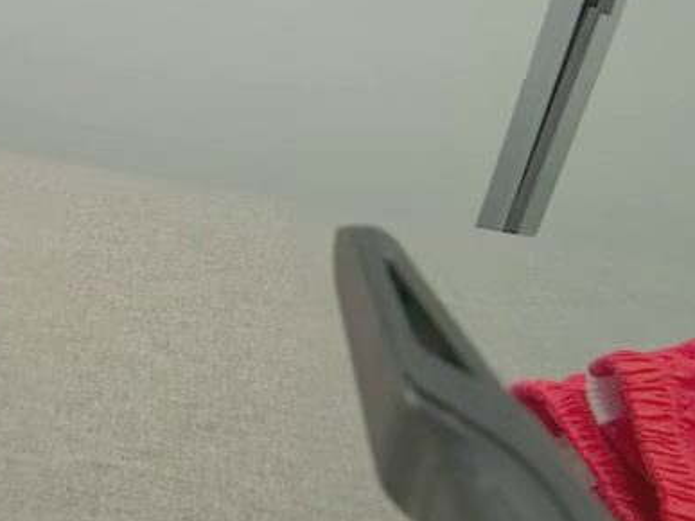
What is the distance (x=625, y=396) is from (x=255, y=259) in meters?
0.188

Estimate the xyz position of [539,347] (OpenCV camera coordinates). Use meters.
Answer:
(0.081, 0.037, 0.417)

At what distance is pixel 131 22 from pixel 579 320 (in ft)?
1.465

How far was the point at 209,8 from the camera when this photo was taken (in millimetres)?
720

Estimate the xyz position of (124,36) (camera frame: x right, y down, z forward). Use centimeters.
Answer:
(-18.5, -18.6, 71.8)

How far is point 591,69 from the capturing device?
0.819 metres

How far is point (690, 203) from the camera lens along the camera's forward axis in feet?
2.935

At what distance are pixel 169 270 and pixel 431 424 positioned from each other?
0.334 meters

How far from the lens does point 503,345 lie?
412mm

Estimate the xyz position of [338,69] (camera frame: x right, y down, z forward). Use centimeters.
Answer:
(-0.6, -16.4, 76.6)

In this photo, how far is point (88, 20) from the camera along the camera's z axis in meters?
0.706

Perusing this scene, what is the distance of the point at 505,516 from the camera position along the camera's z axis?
73 millimetres

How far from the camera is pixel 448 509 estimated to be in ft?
0.258

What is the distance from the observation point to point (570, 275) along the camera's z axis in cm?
50.6

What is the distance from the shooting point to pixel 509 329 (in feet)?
1.400

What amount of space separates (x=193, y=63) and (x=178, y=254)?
14.40 inches
